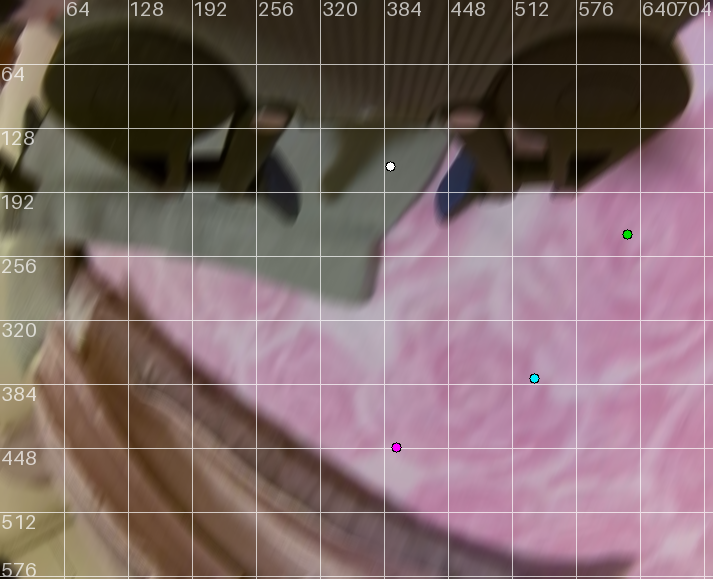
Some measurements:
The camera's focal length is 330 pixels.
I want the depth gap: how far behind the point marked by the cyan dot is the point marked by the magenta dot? Relative to the camera, the point marked by the magenta dot is deeper than the point marked by the cyan dot by 68 mm.
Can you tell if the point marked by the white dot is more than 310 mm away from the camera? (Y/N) N
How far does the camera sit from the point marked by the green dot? In this image, the depth of the point marked by the green dot is roughly 112 mm.
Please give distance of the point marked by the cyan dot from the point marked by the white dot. The estimated distance from the point marked by the white dot to the point marked by the cyan dot is 132 mm.
